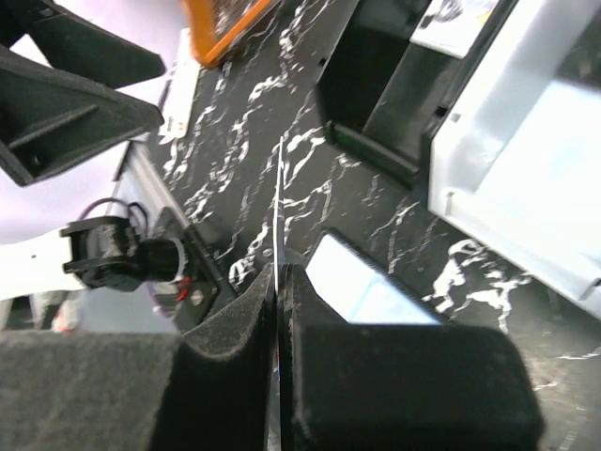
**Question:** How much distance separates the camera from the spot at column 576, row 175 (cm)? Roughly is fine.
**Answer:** 23 cm

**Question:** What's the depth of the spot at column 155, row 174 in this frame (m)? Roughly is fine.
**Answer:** 0.63 m

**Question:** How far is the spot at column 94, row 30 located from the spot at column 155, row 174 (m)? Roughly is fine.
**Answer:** 0.38 m

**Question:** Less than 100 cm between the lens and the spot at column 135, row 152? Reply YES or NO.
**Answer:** YES

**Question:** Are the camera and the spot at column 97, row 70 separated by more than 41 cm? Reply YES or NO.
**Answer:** NO

